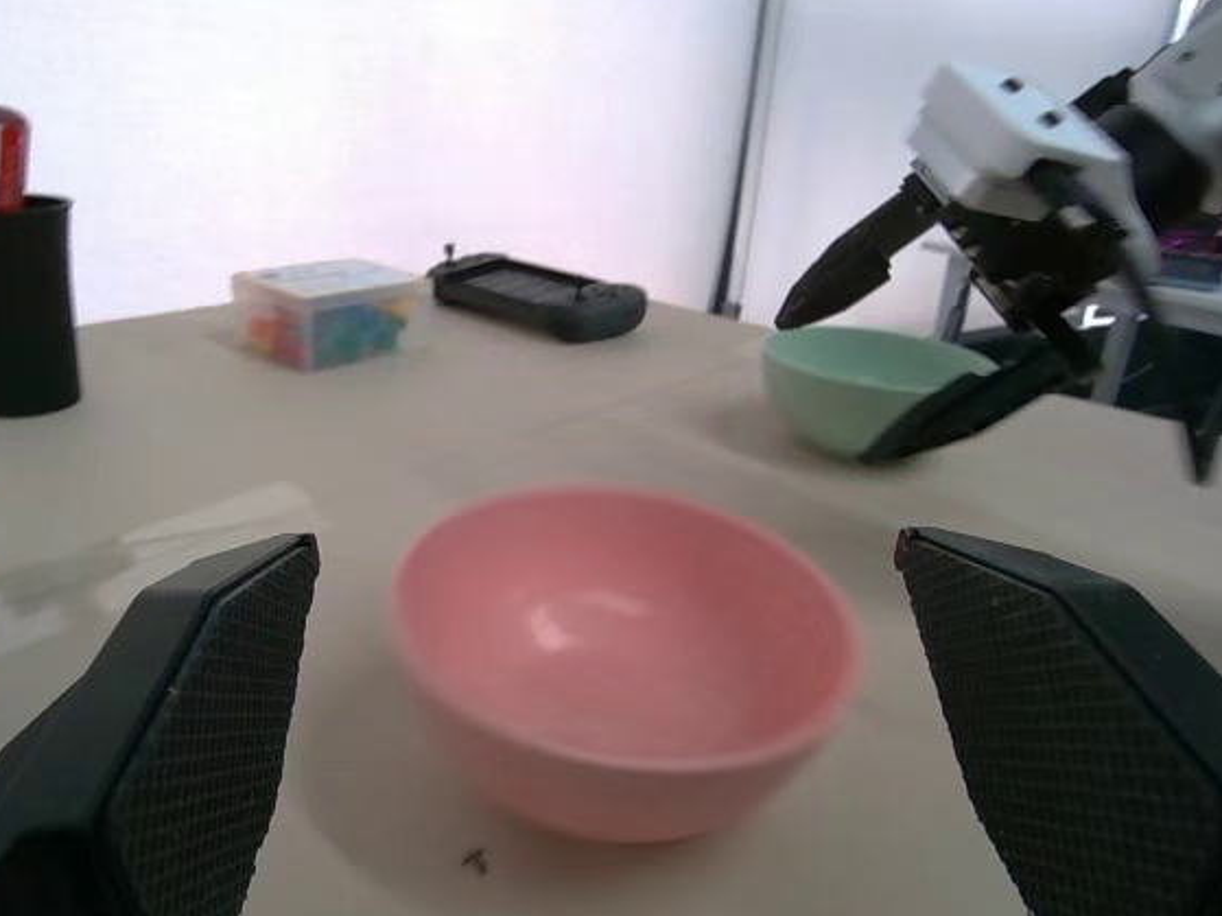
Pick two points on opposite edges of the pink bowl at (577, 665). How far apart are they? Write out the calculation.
Physical size: about 12.1 cm
Opposite edges: (405, 665), (858, 665)
Size in pixels = 858 - 405 = 453 px
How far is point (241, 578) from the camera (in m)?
0.082
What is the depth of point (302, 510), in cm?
42.2
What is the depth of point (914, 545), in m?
0.101
